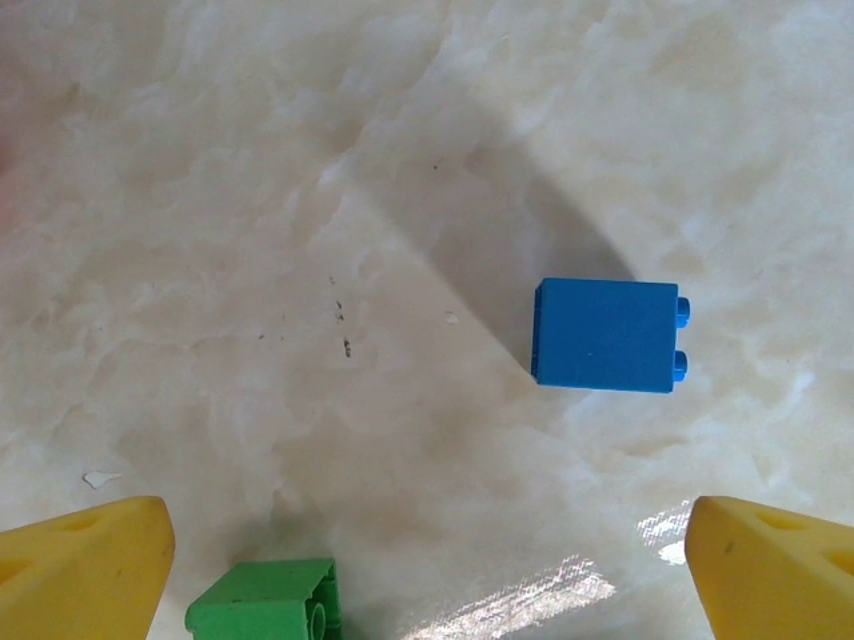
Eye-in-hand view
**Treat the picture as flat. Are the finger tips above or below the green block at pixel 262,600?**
Above

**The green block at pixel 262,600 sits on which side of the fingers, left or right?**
Left

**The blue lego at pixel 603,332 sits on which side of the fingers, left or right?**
Right

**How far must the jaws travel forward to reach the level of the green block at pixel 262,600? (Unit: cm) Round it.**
About 4 centimeters

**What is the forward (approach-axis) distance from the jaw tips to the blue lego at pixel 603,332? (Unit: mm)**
About 66 millimeters

